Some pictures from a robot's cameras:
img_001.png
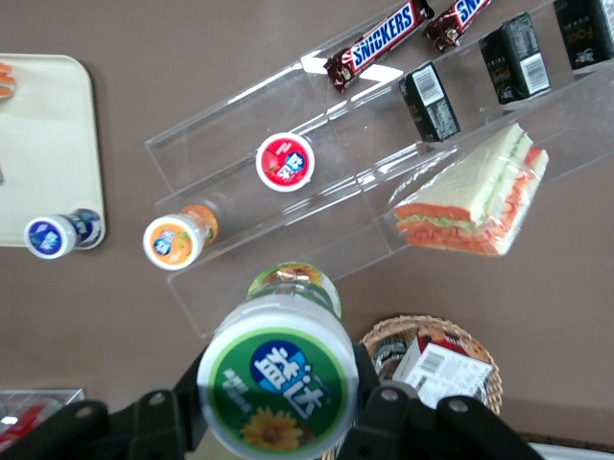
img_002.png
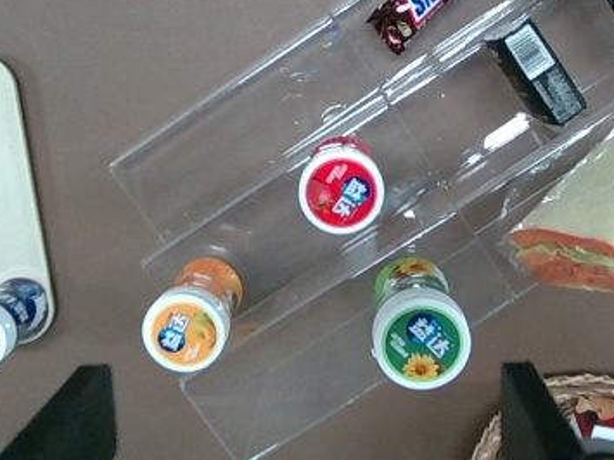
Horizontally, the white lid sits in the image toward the right.
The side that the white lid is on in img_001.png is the left.
